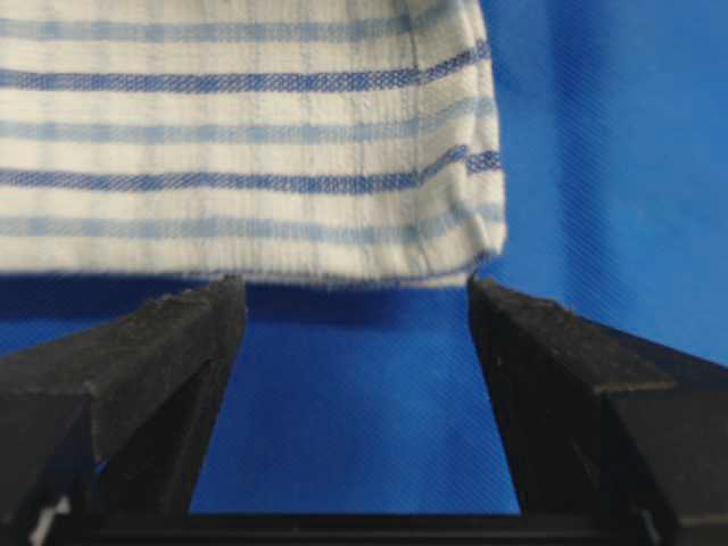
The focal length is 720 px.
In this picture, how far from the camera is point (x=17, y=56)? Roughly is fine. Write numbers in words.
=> Eighteen centimetres
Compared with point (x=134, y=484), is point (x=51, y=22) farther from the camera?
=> Yes
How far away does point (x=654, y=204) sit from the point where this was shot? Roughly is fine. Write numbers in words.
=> Nineteen centimetres
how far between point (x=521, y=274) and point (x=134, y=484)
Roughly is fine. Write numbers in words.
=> Eleven centimetres
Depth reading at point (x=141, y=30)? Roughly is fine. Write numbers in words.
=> Nineteen centimetres
